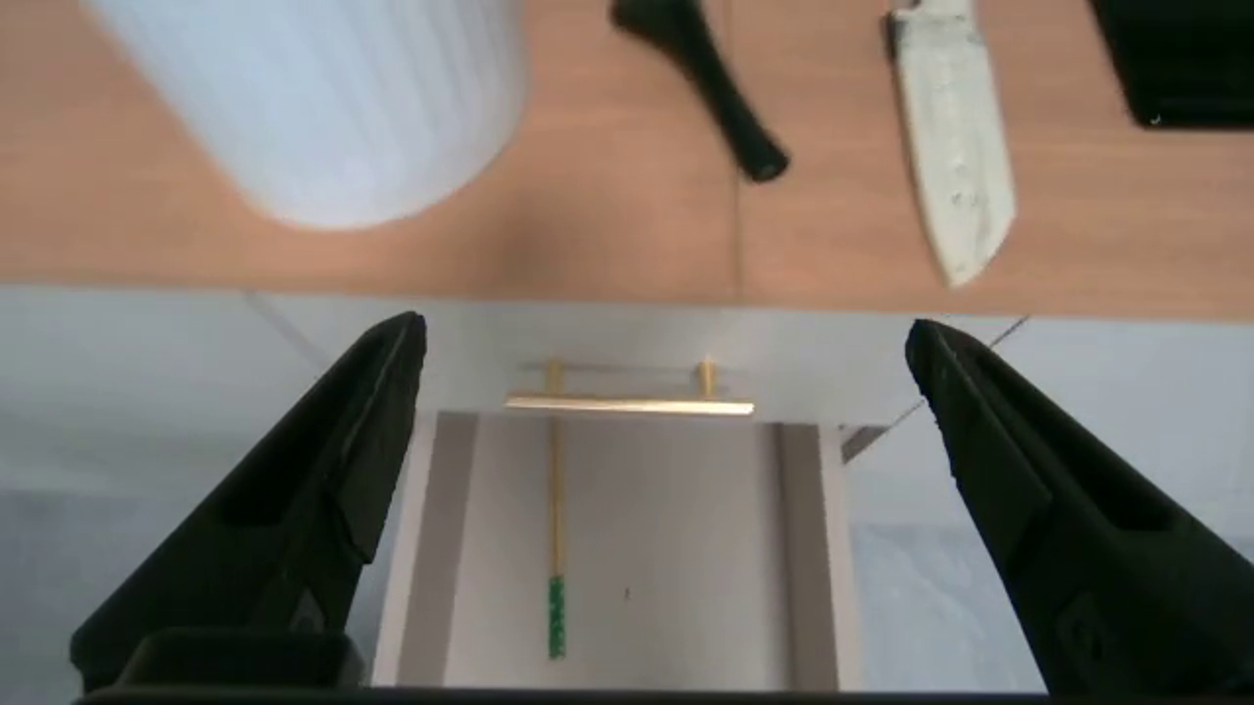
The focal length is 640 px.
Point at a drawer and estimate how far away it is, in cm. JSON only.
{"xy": [712, 608], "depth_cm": 61.1}
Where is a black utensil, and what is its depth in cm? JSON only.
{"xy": [686, 38], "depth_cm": 33.6}
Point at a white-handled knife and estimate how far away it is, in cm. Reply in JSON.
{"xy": [951, 110], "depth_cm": 32.5}
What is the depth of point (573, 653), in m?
0.594
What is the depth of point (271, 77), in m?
0.222
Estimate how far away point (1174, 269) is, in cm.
30.9
